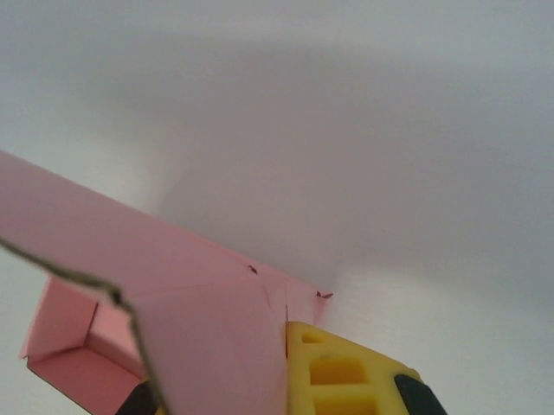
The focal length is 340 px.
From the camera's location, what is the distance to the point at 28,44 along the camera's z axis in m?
0.36

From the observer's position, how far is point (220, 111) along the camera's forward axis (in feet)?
0.90

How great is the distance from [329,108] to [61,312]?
0.734 ft

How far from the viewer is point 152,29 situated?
32.3cm

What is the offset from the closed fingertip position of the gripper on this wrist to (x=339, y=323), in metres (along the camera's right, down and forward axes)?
(0.036, 0.035, 0.111)

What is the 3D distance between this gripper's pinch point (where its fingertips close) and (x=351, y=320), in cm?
12.2

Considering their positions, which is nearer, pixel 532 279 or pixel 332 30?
pixel 532 279

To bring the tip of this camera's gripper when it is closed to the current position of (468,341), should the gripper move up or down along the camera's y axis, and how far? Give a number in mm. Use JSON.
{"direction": "down", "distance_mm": 39}

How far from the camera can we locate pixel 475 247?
198 mm

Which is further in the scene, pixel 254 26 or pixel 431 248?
pixel 254 26

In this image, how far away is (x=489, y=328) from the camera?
0.18 meters

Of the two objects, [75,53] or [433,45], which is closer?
[433,45]

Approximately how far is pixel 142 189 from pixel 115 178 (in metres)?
0.03

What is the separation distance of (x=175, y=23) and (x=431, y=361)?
1.128 feet

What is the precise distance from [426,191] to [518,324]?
0.09 metres

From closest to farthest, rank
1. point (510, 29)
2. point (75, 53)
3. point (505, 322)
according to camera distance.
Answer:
point (505, 322) < point (510, 29) < point (75, 53)

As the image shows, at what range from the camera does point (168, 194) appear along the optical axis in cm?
26.2

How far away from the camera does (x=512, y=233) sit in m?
0.20

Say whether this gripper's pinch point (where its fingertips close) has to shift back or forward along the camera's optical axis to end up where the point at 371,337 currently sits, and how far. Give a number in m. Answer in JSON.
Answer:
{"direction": "forward", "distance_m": 0.104}

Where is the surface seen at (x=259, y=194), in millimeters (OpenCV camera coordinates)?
(-14, -9, 243)

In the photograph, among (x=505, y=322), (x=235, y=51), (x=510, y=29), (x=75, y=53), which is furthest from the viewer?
(x=75, y=53)

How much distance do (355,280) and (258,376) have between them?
0.510 feet

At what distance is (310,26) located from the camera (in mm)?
277

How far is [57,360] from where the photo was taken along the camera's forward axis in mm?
199

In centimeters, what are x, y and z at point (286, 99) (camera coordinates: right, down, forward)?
(0.6, -8.3, 26.1)

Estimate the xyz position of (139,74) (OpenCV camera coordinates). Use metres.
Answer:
(-0.128, -0.122, 0.309)

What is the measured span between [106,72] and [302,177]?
0.23 m
